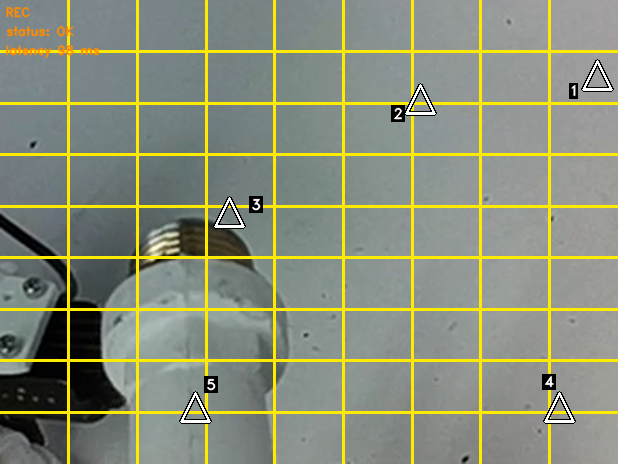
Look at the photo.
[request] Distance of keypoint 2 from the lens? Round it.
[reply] 46 centimetres
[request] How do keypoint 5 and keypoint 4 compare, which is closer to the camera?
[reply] keypoint 5
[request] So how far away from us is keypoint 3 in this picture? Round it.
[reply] 41 centimetres
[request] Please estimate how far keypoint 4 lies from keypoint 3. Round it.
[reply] 21 centimetres
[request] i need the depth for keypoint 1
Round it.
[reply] 46 centimetres
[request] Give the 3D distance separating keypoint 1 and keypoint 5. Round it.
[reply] 44 centimetres
